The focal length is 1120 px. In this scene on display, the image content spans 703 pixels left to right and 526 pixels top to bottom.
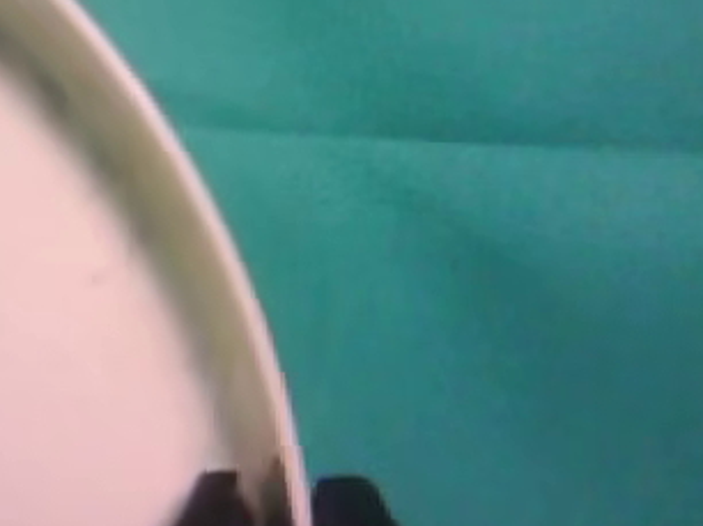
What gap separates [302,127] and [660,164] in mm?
62

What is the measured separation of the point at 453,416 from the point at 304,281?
1.37 inches

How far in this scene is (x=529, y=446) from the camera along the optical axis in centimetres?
19.8

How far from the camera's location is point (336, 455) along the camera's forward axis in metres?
0.191

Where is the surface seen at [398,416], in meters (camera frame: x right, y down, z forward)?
(0.008, 0.026, 0.193)

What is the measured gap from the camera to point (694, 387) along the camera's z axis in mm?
202

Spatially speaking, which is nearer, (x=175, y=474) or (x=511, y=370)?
(x=175, y=474)

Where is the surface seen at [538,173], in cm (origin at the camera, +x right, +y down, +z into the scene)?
(3.2, -1.5, 19.3)

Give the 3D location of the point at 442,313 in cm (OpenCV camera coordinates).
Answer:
(1.5, 0.9, 19.3)

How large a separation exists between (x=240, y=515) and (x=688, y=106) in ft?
0.409

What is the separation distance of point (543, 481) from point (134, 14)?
4.13 inches

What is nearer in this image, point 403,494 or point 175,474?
point 175,474

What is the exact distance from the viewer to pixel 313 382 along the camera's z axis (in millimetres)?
190

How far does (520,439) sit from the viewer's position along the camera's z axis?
19.7 centimetres

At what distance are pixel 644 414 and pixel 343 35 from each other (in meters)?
0.084

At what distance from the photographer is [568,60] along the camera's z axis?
191 millimetres

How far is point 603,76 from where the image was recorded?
0.632 feet

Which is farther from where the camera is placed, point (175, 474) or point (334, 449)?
point (334, 449)

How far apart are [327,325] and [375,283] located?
0.011 metres

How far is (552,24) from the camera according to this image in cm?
19.0

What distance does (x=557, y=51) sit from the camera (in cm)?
19.1
